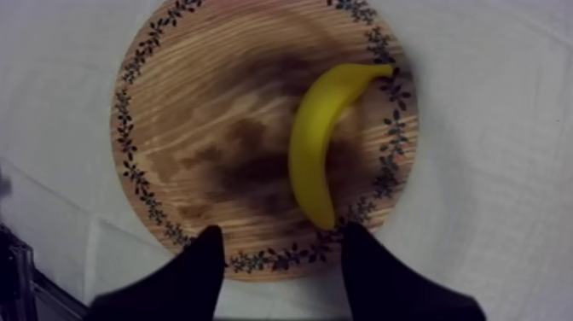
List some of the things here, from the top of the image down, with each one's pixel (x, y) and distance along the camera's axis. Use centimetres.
round wooden board: [207, 94]; 30.3 cm
yellow banana: [321, 107]; 25.6 cm

